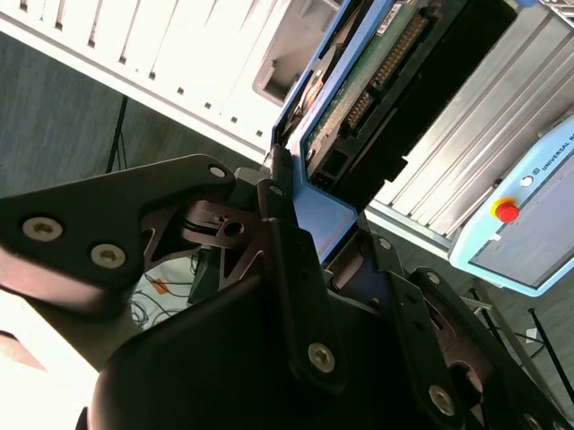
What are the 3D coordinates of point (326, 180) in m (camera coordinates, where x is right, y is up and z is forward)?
(0.015, 0.012, 0.130)

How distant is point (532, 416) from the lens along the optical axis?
84mm

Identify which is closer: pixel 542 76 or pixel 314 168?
pixel 314 168

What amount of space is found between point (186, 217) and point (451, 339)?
0.087 m

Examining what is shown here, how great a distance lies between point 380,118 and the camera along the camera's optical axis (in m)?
0.117

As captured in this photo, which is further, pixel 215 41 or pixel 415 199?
pixel 415 199

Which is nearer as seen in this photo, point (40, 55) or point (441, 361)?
point (441, 361)

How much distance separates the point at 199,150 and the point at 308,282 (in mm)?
1365

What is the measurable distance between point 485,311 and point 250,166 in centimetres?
130.1

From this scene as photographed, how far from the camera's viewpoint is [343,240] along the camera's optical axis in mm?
136

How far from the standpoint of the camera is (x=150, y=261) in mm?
96

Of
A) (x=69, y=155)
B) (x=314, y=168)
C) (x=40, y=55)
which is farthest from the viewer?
(x=69, y=155)

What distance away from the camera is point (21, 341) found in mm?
70

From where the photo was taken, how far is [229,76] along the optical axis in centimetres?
46.5

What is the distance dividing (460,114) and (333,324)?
0.503 metres

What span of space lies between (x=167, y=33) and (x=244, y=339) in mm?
465

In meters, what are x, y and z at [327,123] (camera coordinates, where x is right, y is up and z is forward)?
(0.016, 0.035, 0.138)

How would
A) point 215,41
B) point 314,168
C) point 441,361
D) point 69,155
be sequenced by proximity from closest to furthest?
point 441,361 → point 314,168 → point 215,41 → point 69,155

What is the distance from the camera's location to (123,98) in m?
1.236

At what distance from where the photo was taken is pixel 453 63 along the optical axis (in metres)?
0.105

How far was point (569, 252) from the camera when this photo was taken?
1.917 ft

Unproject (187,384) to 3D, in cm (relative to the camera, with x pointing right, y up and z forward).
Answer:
(-1.6, -2.8, 5.7)

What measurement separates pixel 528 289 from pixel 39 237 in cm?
74.3
